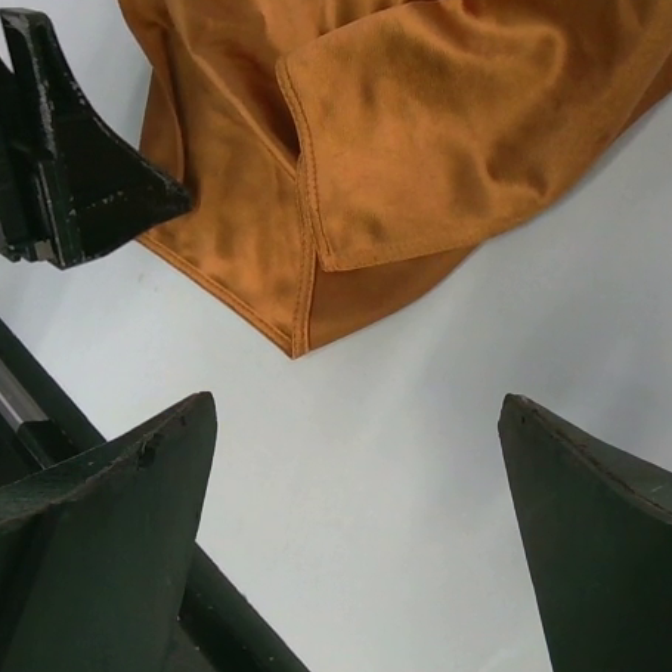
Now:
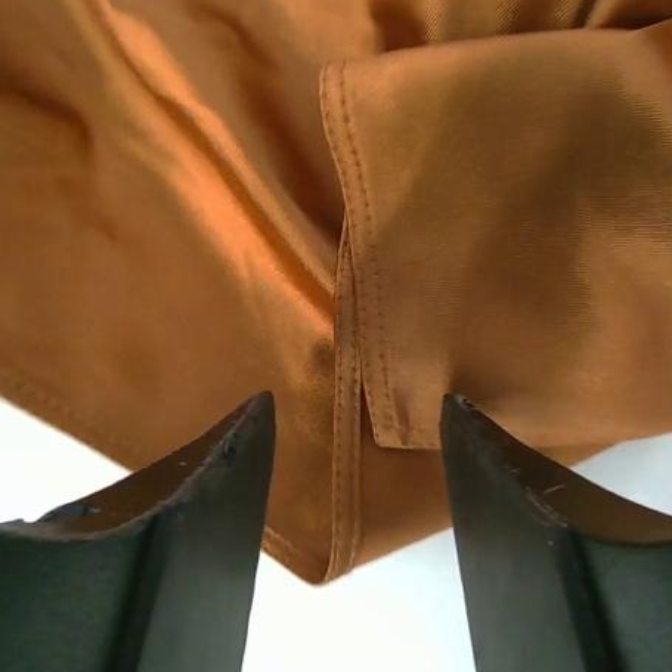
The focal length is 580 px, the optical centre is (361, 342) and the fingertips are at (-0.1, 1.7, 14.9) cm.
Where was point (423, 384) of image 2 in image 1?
[342, 229]
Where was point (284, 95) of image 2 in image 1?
[266, 80]
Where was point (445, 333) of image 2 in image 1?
[354, 195]
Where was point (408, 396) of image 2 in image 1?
[335, 237]
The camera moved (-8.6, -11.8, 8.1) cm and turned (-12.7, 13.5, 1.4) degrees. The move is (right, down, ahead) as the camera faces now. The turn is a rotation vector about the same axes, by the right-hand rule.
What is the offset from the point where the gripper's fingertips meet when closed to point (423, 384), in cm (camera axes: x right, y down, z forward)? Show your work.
In image 1: (342, 229)
Lens distortion: small
With the camera's turn undone = (342, 229) rotated by (12.7, -13.5, -1.4) degrees = (189, 81)
Parallax in y = 81 - 384 = -303 px
Pixels from centre = 81 - 342 = -261 px
Depth = (focal length × move down - pixels from centre × move ahead) / parallax = (580 × (-11.8) - (-261) × 8.1) / (-303) = (-6844 - (-2114.1)) / (-303) = -4729.9 / (-303) = 15.6 cm
Right of the camera = (x - centre x) × depth / focal length = (423 - 361) × 15.6 / 580 = 1.7 cm
Down from the camera = (y - centre y) × depth / focal length = (384 - 342) × 15.6 / 580 = 1.1 cm
From the fingertips = (right, down, depth) - fingertips = (1.7, 1.1, 15.6) - (-0.1, 1.7, 14.9) = (1.8, -0.6, 0.7) cm
Between the fingers? maybe
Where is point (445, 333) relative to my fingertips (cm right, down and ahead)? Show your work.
In image 1: (354, 195)
Lens distortion: small
With the camera's turn undone = (354, 195) rotated by (12.7, -13.5, -1.4) degrees = (201, 41)
Parallax in y = 41 - 333 = -292 px
Pixels from centre = 41 - 342 = -301 px
Depth = (focal length × move down - pixels from centre × move ahead) / parallax = (580 × (-11.8) - (-301) × 8.1) / (-292) = (-6844 - (-2438.1)) / (-292) = -4405.9 / (-292) = 15.1 cm
Right of the camera = (x - centre x) × depth / focal length = (445 - 361) × 15.1 / 580 = 2.2 cm
Down from the camera = (y - centre y) × depth / focal length = (333 - 342) × 15.1 / 580 = -0.2 cm
From the fingertips = (right, down, depth) - fingertips = (2.2, -0.2, 15.1) - (-0.1, 1.7, 14.9) = (2.3, -1.9, 0.2) cm
Between the fingers? no
